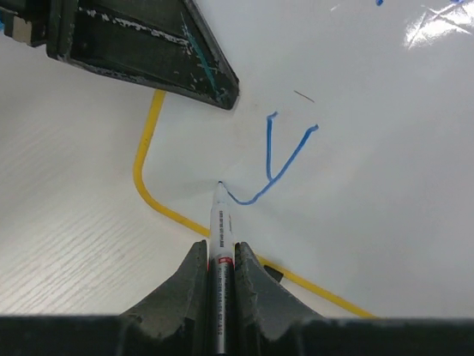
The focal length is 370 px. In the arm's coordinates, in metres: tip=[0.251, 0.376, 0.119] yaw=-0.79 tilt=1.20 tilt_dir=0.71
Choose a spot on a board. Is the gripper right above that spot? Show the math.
Board: at (395, 152)
Spot straight below the gripper: (222, 249)
Gap right in the image ≈ 0.083 m
Gap up in the image ≈ 0.048 m
Image right, in the arm's axes = (cos(yaw), sin(yaw)) = (cos(-0.79), sin(-0.79)) = (0.704, -0.710)
Image up, in the arm's axes = (-sin(yaw), cos(yaw)) = (0.710, 0.704)
Move = gap right · image right + gap up · image up = 0.083 · (0.704, -0.710) + 0.048 · (0.710, 0.704) = (0.093, -0.025) m
Target = tip + move = (0.251, 0.376) + (0.093, -0.025) = (0.344, 0.351) m
Length of the move = √(0.093² + (-0.025)²) = 0.096 m
Lined up (within 0.02 m)? 0.096 ≥ 0.02, so no
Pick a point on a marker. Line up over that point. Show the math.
Marker: at (221, 338)
Spot straight below the gripper: (222, 249)
Gap right in the image ≈ -0.008 m
Gap up in the image ≈ -0.033 m
Image right, in the arm's axes = (cos(yaw), sin(yaw)) = (cos(-0.79), sin(-0.79)) = (0.704, -0.710)
Image up, in the arm's axes = (-sin(yaw), cos(yaw)) = (0.710, 0.704)
Move = gap right · image right + gap up · image up = -0.008 · (0.704, -0.710) + (-0.033) · (0.710, 0.704) = (-0.029, -0.018) m
Target = tip + move = (0.251, 0.376) + (-0.029, -0.018) = (0.222, 0.358) m
Length of the move = √((-0.029)² + (-0.018)²) = 0.034 m
Lined up to begin with (within 0.02 m)? 0.034 ≥ 0.02, so no
